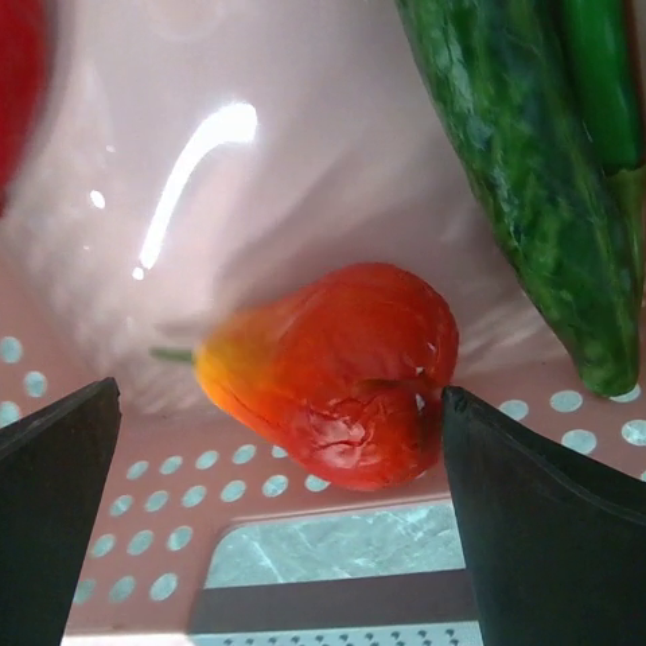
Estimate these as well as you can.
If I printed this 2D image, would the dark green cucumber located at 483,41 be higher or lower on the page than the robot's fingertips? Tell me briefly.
The dark green cucumber located at 483,41 is higher in the 2D image.
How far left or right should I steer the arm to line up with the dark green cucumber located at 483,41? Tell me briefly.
Estimate: 4.2 centimeters right.
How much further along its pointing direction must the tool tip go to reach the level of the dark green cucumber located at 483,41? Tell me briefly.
It's 3.4 centimeters.
